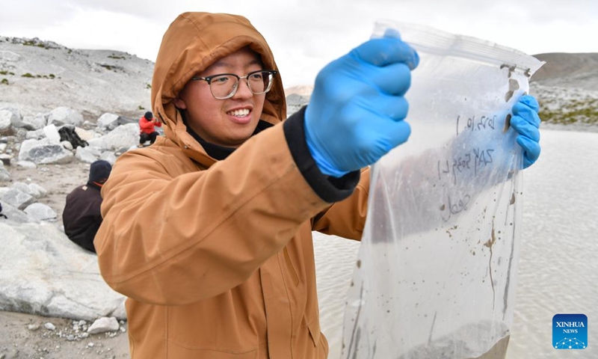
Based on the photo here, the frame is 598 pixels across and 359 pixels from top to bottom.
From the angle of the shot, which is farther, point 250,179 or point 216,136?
point 216,136

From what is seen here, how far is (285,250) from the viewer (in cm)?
125

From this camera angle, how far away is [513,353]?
9.72ft

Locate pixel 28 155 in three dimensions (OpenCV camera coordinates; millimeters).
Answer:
(-5021, -451, 7691)

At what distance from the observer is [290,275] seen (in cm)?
124

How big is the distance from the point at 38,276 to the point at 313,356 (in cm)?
277

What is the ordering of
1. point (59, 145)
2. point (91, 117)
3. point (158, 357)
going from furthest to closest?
point (91, 117)
point (59, 145)
point (158, 357)

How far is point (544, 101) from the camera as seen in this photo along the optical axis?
115ft

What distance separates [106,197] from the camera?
97cm

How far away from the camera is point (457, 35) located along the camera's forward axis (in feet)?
3.59

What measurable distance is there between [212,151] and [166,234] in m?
0.63

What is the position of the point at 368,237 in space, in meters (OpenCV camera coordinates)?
(0.18, 0.15, 1.07)

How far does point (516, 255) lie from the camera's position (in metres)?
1.56

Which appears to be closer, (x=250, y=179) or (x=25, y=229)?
(x=250, y=179)

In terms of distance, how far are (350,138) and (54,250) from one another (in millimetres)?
3744

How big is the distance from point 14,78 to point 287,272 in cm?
2149

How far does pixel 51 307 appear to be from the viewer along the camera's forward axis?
3.05 m

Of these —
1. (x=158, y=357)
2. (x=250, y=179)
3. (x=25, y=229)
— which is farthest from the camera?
(x=25, y=229)

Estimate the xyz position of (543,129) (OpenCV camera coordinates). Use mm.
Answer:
(14480, -2940, 24484)

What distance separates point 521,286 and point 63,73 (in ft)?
79.9

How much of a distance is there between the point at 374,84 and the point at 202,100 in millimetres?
762

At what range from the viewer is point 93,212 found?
414 centimetres

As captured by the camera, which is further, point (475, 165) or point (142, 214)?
point (475, 165)
